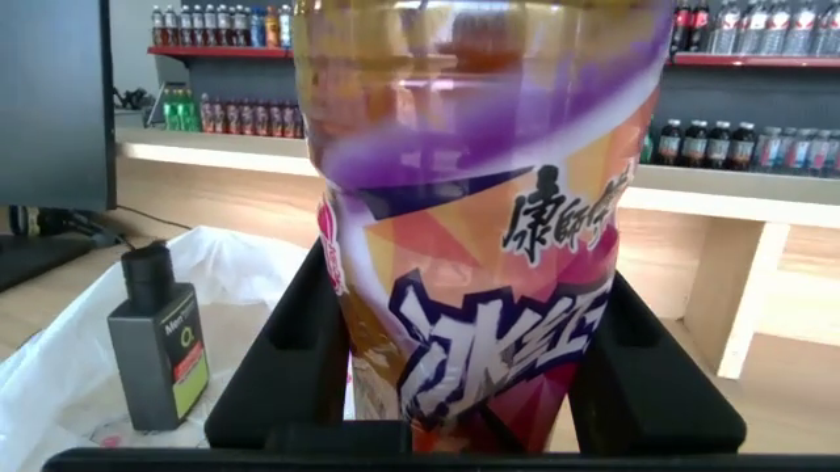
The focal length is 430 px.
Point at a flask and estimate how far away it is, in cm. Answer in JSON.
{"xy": [159, 348], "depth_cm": 30.2}
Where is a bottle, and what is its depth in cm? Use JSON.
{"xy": [473, 224], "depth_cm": 6.4}
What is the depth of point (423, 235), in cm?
6.5
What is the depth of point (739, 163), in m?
1.58
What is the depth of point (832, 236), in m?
0.40
